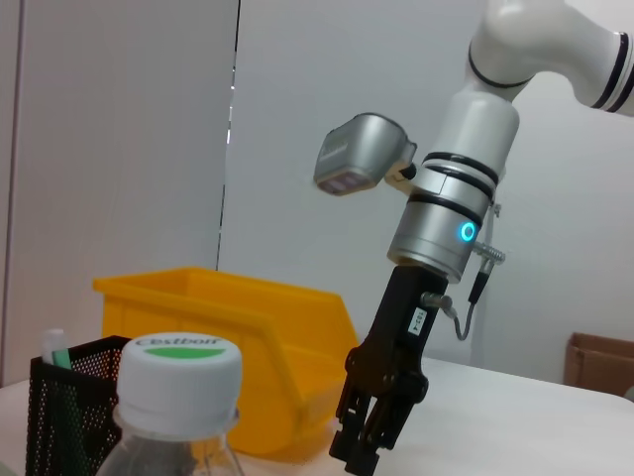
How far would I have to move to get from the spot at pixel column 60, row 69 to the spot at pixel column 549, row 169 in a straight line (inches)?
about 77 in
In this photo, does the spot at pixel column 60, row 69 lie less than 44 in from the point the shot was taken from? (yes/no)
yes
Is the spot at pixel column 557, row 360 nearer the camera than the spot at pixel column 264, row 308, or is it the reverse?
the spot at pixel column 264, row 308
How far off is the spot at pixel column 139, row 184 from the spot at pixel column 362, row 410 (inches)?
about 17 in
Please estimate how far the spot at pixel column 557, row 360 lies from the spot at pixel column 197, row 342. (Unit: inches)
about 91 in
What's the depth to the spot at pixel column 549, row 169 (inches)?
about 87 in
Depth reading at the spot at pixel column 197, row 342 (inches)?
about 7 in
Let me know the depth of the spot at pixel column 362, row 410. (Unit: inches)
about 17 in
